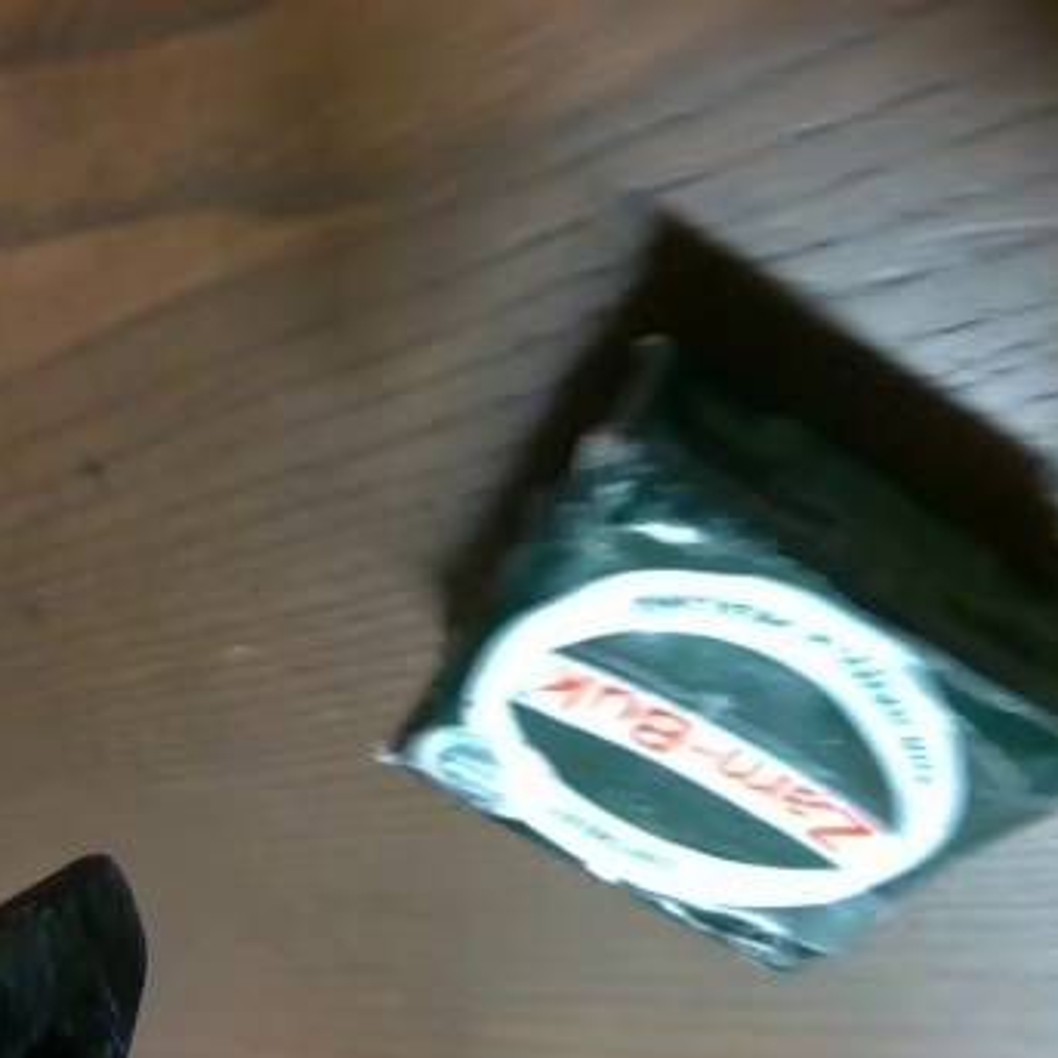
Depth reading at the green ointment box in inches? Roughly is fine.
4 in.
